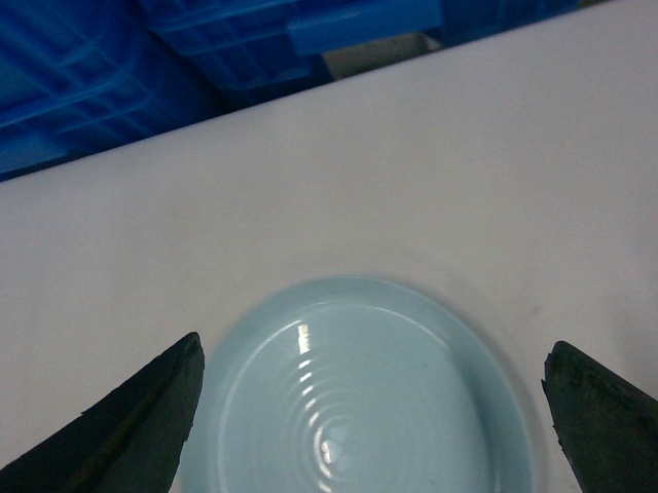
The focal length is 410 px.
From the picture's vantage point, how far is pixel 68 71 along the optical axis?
289 millimetres

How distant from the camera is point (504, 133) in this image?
261 millimetres

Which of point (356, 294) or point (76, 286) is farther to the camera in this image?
point (76, 286)

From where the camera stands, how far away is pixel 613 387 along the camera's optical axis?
0.262 feet

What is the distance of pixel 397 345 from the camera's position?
9.22 inches

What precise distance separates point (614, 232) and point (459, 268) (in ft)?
0.275

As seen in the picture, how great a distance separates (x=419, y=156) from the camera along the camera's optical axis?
10.78 inches

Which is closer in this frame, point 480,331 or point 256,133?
point 480,331

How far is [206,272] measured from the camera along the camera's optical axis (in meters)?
0.295

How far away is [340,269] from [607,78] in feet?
0.663

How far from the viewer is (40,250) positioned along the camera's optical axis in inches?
14.13

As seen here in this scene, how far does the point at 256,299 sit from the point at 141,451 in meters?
0.201

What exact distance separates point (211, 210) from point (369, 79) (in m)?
0.154

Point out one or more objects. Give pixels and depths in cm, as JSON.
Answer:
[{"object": "blue tray", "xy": [360, 394], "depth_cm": 23.3}]

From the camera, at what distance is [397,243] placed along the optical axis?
0.841 ft

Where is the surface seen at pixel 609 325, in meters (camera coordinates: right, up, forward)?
(0.139, -0.035, 0.209)

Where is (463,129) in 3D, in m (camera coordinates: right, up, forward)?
(0.084, 0.083, 0.271)

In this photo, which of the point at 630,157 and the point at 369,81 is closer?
the point at 630,157
